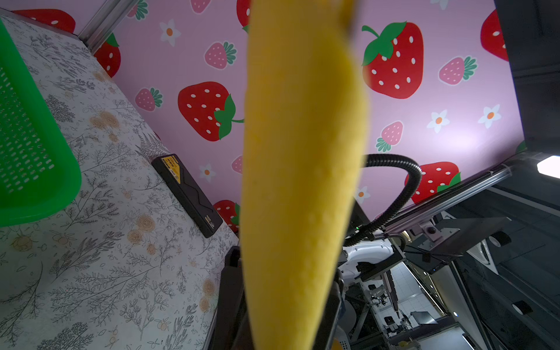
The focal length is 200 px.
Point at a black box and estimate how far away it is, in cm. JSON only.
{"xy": [168, 165], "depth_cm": 53.6}
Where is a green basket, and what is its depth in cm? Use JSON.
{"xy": [39, 168], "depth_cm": 24.8}
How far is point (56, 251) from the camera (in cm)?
27.3
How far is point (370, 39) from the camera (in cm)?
53.2
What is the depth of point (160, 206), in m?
0.476
